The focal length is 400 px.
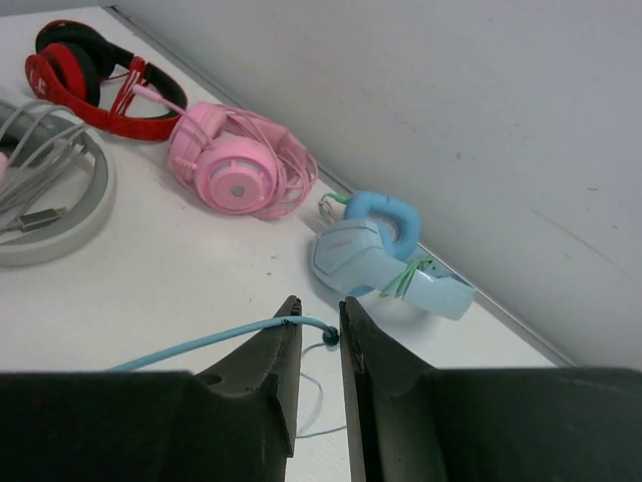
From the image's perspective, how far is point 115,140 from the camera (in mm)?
526

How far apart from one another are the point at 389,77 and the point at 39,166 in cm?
47.0

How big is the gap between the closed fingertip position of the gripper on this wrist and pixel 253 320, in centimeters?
31.7

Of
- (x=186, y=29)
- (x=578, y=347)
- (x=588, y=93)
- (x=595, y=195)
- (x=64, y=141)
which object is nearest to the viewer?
(x=64, y=141)

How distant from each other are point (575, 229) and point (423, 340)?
0.272 m

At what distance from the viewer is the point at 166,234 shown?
18.53 inches

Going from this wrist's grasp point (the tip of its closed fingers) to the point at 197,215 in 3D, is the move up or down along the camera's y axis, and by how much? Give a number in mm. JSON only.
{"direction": "up", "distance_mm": 60}

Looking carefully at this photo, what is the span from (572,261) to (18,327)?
2.253 feet

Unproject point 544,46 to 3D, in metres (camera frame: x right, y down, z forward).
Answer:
(0.265, -0.239, 0.474)

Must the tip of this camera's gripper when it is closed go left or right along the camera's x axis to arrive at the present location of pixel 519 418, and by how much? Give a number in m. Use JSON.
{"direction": "right", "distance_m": 0.018}

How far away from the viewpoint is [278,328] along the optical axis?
0.108m

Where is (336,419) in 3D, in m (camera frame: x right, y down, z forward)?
(0.011, 0.186, 0.418)

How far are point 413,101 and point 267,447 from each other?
1.944ft

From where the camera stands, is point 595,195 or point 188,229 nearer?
point 188,229

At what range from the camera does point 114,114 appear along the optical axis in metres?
0.483

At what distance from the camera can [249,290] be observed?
1.542 ft

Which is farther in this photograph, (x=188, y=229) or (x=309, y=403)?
(x=188, y=229)

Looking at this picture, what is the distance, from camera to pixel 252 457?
5.8 centimetres

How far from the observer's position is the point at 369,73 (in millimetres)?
594

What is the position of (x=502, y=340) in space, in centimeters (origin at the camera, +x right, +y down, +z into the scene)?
(26.3, 14.5, 58.6)

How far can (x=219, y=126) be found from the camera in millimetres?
484

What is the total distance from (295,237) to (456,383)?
518mm

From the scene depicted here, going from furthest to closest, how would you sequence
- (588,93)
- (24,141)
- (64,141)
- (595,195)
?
(595,195) → (588,93) → (64,141) → (24,141)

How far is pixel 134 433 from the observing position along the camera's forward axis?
0.101ft

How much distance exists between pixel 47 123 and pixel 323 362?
0.400 m

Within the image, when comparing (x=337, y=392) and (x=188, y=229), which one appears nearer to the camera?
(x=337, y=392)

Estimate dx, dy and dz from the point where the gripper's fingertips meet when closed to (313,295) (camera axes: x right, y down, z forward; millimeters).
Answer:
(-14, 43, 353)
